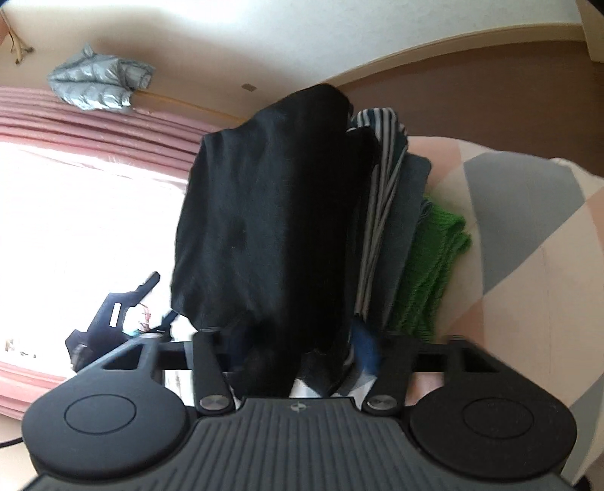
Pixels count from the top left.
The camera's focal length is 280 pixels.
(1) For the pink curtain near 75,124 and the green knit near 434,264, whose distance to the camera is larger?
Solution: pink curtain
(2) What depth does the camera see the spot at pixel 59,244 at, in feet? Digits only.
Solution: 5.9
(3) I need the depth offset of the spot at pixel 240,116 relative to the spot at pixel 385,104, please. Answer in feet. Digits only.
Solution: 2.6
(4) How far from the spot at pixel 178,60 is the green knit near 434,264, in feet? Digits only.
Solution: 6.2
